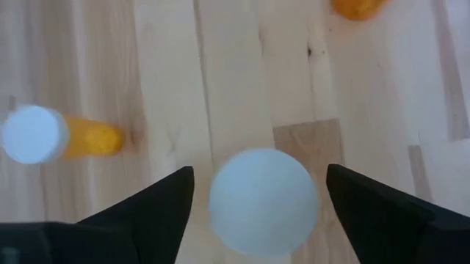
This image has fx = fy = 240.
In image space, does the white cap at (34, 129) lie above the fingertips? Yes
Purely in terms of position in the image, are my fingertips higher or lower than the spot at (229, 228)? Higher
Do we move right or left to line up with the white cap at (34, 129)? Left
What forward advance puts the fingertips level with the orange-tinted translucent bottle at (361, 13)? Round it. 9 cm
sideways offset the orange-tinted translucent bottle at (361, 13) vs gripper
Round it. Right: 8 cm
